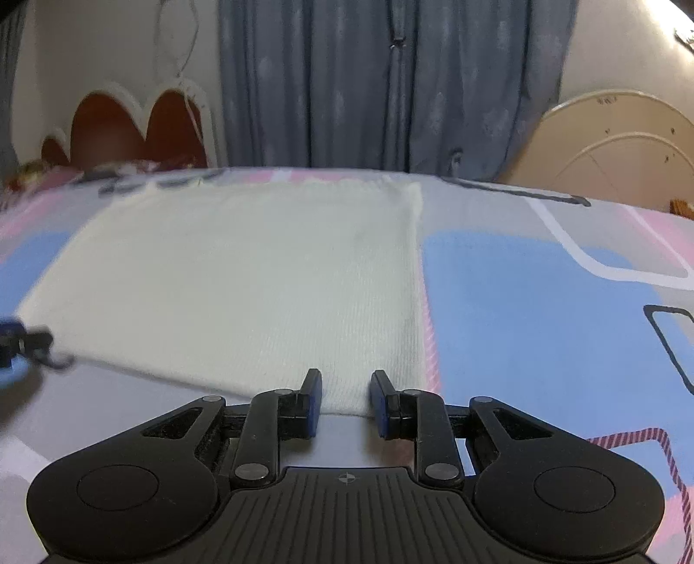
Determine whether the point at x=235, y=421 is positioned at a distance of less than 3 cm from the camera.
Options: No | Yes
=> No
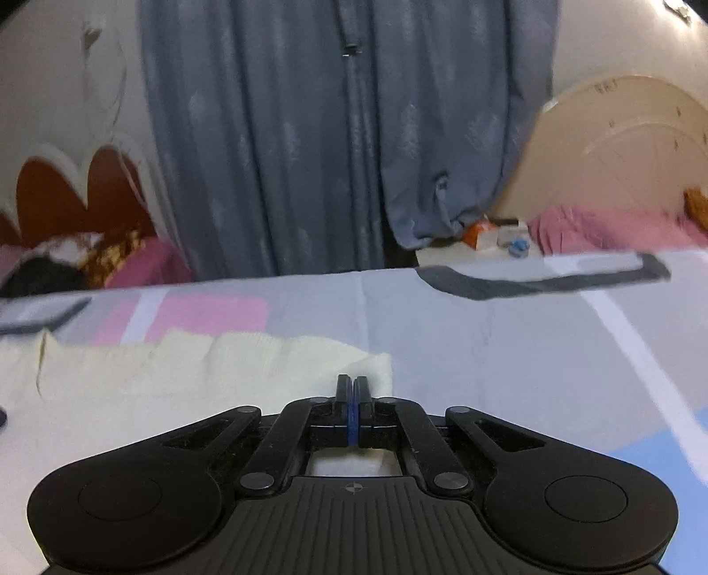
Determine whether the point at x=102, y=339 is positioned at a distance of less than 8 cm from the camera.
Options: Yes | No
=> No
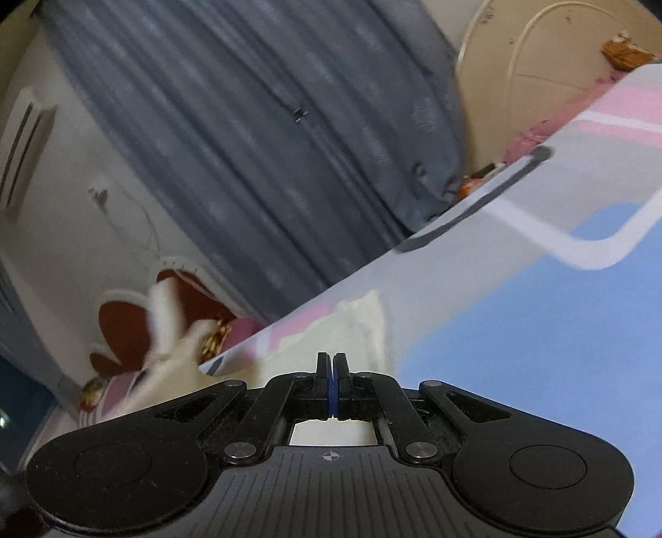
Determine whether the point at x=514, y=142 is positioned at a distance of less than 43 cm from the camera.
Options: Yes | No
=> No
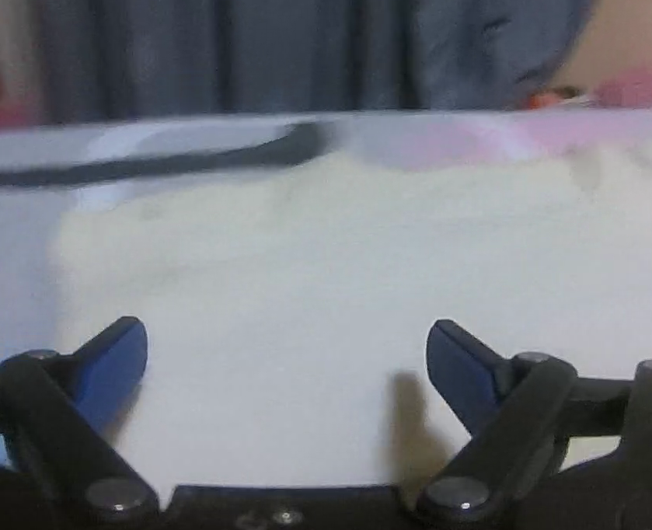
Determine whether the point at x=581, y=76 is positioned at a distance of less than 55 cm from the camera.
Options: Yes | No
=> No
